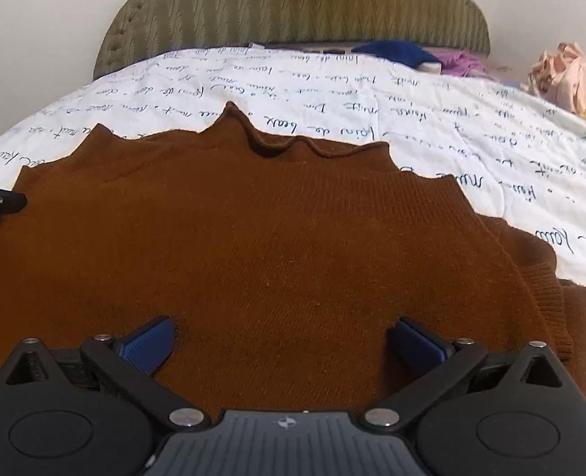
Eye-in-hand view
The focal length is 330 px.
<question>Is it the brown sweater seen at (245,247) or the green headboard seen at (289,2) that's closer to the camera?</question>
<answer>The brown sweater</answer>
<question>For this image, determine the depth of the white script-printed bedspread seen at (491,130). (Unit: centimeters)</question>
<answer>35.2cm</answer>
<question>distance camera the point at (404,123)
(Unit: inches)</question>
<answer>13.5in</answer>
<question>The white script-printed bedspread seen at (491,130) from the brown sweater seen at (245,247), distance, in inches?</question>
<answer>14.0in</answer>
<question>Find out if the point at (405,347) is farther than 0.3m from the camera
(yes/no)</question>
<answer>No</answer>
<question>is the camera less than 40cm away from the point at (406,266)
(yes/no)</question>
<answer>Yes</answer>
